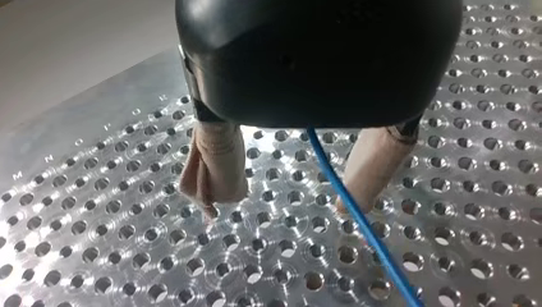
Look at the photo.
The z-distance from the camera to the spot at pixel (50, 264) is 19.8 centimetres.
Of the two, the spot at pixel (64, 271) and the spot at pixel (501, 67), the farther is the spot at pixel (501, 67).
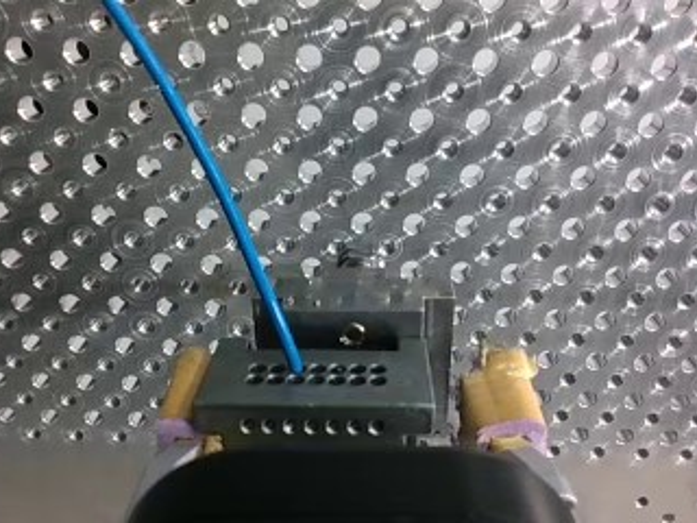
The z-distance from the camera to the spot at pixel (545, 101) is 23.1 centimetres.
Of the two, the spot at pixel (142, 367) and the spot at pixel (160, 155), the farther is the spot at pixel (142, 367).
